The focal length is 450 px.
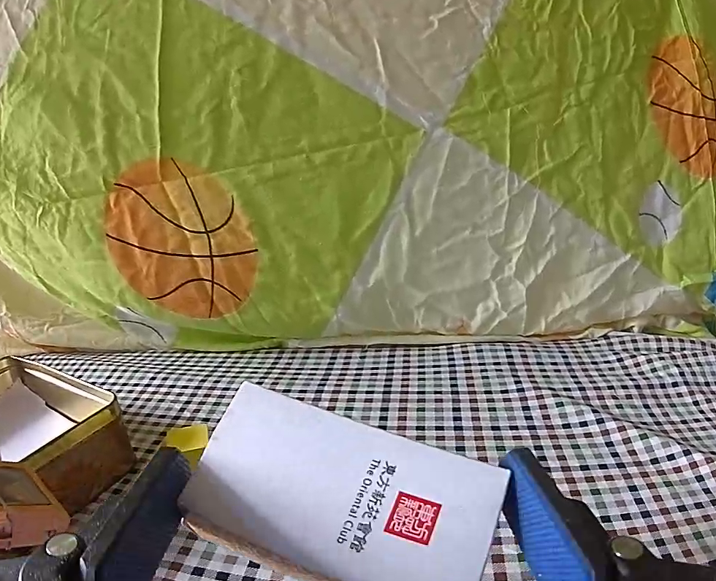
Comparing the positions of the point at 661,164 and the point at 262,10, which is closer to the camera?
the point at 262,10

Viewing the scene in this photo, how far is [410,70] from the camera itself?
36.0 centimetres

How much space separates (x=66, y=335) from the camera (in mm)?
450

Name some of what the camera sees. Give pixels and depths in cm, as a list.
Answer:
- table [592, 413]: 29.4 cm
- white card box [343, 493]: 9.6 cm

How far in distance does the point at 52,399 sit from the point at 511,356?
41.6 centimetres

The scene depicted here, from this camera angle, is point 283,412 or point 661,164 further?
point 661,164

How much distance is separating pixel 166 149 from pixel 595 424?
422mm

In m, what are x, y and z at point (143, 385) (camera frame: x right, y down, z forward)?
(-0.203, 0.088, 0.385)

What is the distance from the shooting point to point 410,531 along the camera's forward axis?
90mm

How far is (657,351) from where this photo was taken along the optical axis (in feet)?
1.221

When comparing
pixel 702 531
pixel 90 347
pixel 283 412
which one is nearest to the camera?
pixel 283 412

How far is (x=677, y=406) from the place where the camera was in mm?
293

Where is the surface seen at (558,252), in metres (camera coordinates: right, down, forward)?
(0.192, -0.039, 0.401)

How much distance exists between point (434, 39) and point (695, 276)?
1.205 feet

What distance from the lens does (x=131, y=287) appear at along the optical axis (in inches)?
15.93

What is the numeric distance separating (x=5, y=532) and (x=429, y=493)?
0.149 m

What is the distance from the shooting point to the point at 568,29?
346 millimetres

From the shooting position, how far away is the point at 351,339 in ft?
1.425
